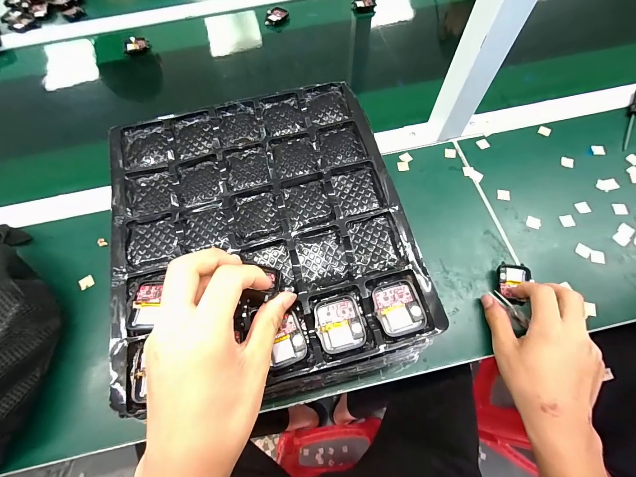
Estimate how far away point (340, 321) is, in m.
0.236
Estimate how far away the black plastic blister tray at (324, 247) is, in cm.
27.4
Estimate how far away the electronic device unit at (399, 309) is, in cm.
24.3
